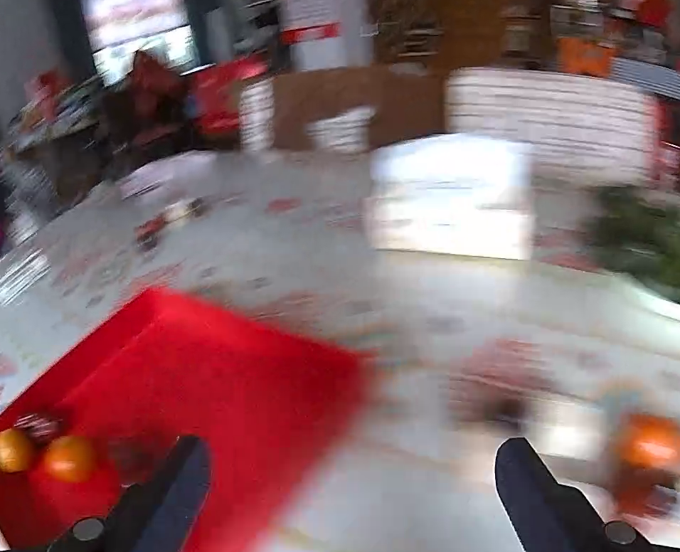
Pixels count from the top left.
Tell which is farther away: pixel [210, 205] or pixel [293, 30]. pixel [293, 30]
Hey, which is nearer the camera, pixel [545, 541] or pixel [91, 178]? pixel [545, 541]
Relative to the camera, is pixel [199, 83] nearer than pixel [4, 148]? yes
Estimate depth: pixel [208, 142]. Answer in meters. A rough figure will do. about 3.3 metres
